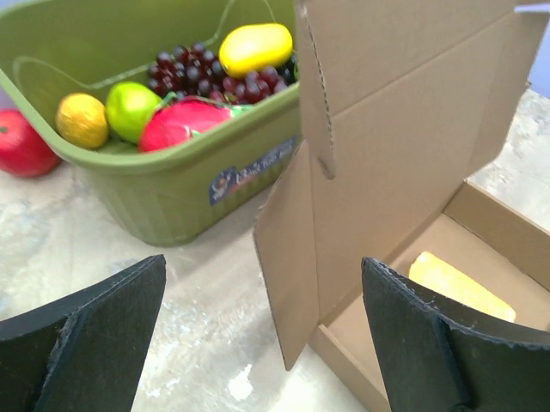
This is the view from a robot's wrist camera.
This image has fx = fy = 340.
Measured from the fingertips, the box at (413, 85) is 151 millimetres away.
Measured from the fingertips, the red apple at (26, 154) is 373 millimetres away.
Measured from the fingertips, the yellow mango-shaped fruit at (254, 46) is 363 millimetres away.
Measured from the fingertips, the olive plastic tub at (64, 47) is 395 millimetres away.
